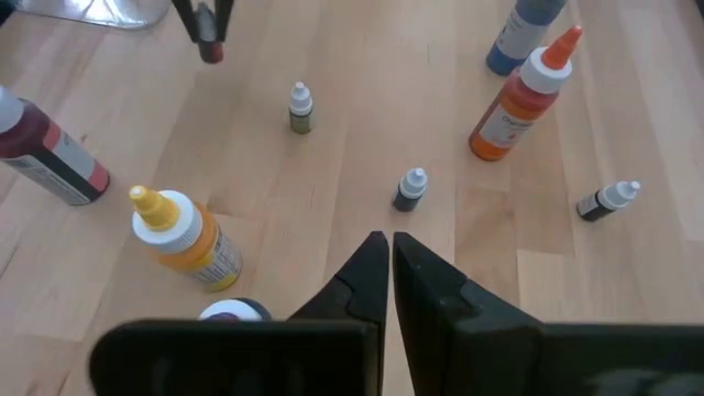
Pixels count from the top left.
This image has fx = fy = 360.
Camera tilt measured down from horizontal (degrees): 64
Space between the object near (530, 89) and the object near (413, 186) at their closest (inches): 2.8
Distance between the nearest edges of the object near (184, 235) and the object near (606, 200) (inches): 10.2
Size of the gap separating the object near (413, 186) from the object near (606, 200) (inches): 5.3
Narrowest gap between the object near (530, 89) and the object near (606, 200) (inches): 2.7
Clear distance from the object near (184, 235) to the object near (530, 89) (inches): 7.8
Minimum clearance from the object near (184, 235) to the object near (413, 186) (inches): 4.5
